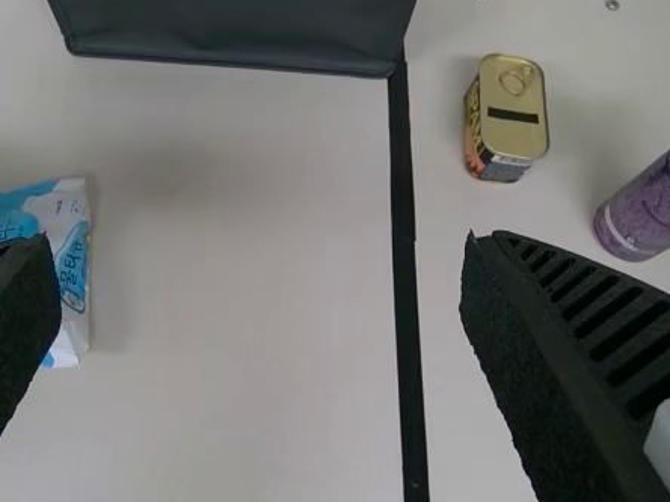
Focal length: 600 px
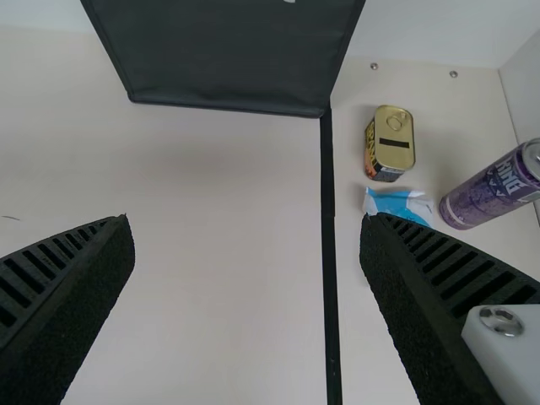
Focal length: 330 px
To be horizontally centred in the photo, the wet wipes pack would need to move left.
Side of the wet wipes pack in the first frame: left.
